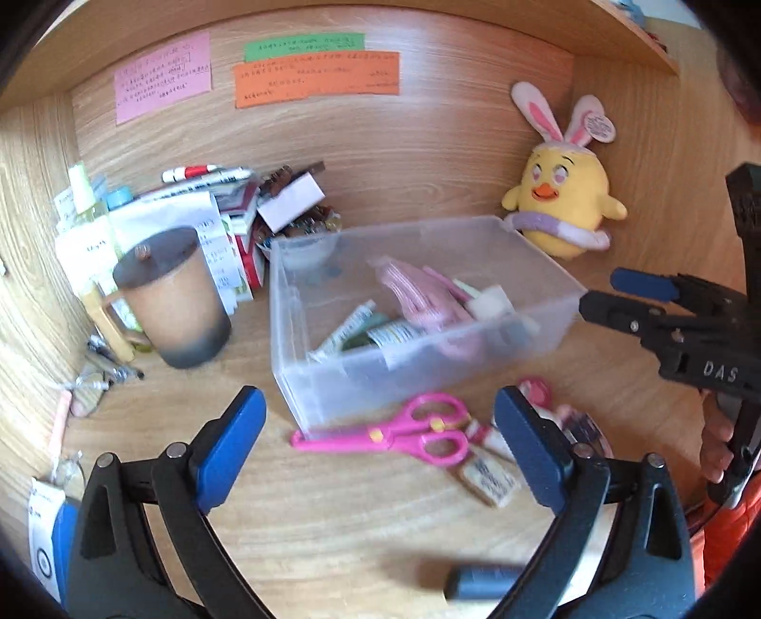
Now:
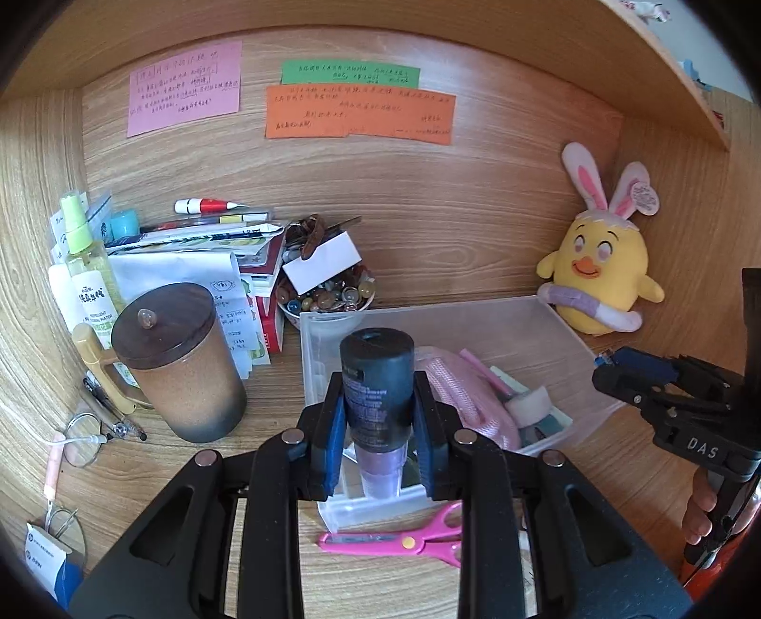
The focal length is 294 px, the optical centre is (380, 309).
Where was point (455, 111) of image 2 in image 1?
[401, 65]
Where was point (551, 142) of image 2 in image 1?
[501, 84]
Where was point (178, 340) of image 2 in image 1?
[168, 261]
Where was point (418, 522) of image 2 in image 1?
[386, 418]
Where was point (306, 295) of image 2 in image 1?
[280, 233]
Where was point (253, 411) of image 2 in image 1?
[238, 338]
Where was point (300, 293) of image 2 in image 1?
[274, 232]
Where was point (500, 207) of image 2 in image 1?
[456, 146]
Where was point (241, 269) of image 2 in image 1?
[221, 210]
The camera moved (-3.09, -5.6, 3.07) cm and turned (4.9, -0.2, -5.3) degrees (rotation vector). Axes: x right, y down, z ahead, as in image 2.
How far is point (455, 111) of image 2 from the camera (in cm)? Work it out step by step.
In image 1: (401, 65)
Lens distortion: too large to triangulate
Depth by eye ≈ 27.7 cm
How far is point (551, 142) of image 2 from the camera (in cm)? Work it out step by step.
In image 1: (501, 84)
Lens distortion: too large to triangulate
Depth by eye ≈ 31.1 cm
